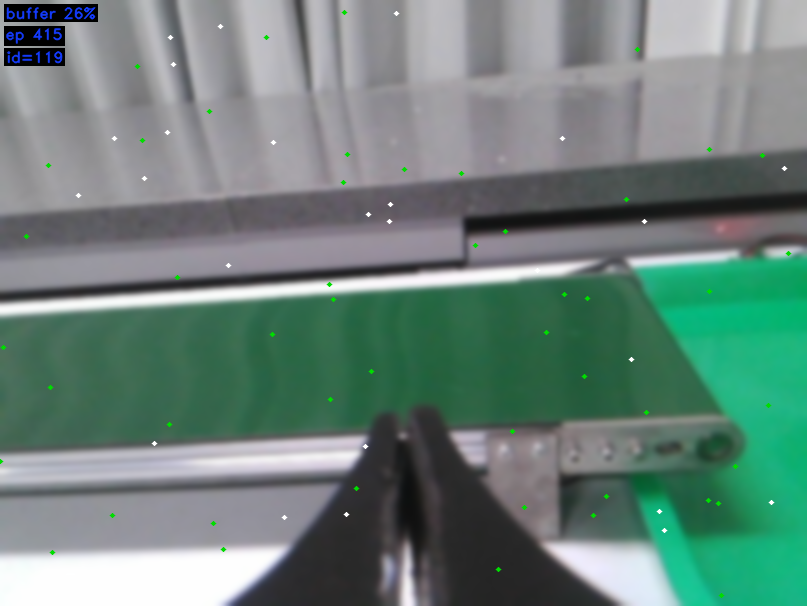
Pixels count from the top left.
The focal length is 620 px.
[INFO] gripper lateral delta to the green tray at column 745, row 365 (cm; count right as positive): +23
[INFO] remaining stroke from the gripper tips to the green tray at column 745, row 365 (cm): 29
